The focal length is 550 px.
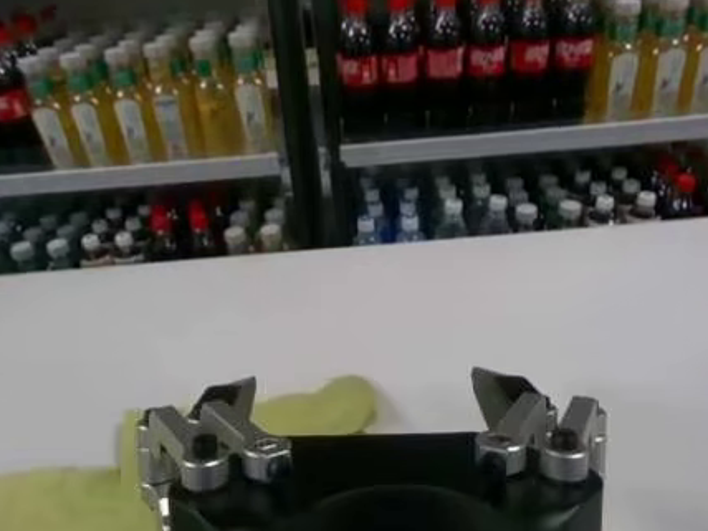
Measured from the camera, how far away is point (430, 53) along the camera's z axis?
897 mm

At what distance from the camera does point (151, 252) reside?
3.527ft

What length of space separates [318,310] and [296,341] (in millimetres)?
39

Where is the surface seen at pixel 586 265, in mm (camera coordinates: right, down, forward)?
(186, 0, 438)

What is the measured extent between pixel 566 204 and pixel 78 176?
0.89 metres

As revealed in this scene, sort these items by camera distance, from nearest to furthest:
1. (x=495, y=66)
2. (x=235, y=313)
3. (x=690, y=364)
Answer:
(x=690, y=364) < (x=235, y=313) < (x=495, y=66)

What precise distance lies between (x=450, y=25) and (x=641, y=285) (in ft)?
2.04

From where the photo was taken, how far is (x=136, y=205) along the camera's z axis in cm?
120.6

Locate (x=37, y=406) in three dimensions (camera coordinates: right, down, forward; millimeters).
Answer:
(-207, 92, 354)

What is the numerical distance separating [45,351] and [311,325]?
7.83 inches

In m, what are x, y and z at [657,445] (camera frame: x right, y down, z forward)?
(0.161, 0.095, 0.288)

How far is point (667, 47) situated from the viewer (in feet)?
2.88

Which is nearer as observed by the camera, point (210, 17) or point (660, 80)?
point (660, 80)

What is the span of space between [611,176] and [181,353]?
0.98 metres

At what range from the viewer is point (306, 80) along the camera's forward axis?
820mm

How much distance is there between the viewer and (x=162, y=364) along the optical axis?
380mm

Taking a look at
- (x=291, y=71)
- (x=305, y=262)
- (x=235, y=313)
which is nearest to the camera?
(x=235, y=313)

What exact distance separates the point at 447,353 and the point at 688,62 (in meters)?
0.81

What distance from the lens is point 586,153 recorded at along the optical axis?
1.17 meters

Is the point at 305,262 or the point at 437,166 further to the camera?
the point at 437,166

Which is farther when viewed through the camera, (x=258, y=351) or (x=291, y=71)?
(x=291, y=71)

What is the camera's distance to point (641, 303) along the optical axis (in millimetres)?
392

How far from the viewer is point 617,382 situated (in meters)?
0.33
